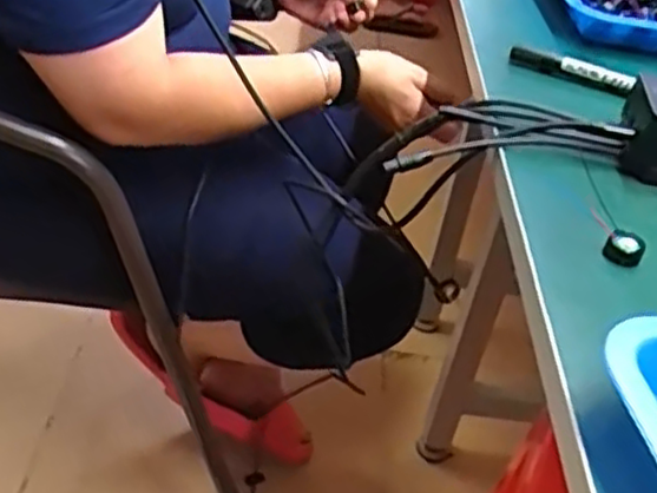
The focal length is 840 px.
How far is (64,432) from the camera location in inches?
50.58

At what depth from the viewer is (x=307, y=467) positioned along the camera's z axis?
1.254 m

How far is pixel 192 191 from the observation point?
0.837 metres

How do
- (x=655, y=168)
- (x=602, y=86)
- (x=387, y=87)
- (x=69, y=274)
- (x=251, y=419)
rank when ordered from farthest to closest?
(x=251, y=419) → (x=69, y=274) → (x=387, y=87) → (x=602, y=86) → (x=655, y=168)

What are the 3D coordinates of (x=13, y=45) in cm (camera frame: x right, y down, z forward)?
(-27.9, -17.8, 75.0)

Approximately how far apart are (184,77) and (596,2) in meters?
0.376

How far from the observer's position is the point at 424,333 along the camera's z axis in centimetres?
157.4

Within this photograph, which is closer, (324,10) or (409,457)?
(324,10)

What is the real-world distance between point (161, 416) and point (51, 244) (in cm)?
50.8

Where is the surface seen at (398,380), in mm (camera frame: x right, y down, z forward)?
(122, 235, 1463)

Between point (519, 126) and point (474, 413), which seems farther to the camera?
point (474, 413)

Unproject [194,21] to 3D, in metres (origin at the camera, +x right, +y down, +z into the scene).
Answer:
(-0.135, -0.226, 0.849)

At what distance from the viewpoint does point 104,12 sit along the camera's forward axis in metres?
0.703

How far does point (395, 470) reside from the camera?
50.68 inches

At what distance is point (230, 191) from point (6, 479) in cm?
62.3

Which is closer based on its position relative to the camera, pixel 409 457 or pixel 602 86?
pixel 602 86

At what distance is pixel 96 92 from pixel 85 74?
2.3 centimetres

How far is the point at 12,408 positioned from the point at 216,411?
36.1 cm

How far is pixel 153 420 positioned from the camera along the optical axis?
1.305 metres

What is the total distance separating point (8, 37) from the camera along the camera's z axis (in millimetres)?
739

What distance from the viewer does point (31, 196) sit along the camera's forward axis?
2.709ft

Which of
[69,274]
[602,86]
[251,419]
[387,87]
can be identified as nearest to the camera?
[602,86]

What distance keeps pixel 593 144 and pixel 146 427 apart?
3.070 feet
